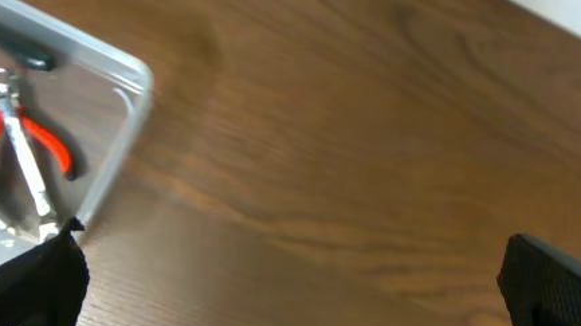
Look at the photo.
Input: The pliers within 280 mm of the fingers' ends?
A: No B: Yes
Output: A
Input: how much left or right till im lined up with the small metal wrench
A: left by 269 mm B: right by 269 mm
Output: A
Input: Going 100 mm along the direction the fingers point: short of the small metal wrench still?
A: No B: Yes
Output: B
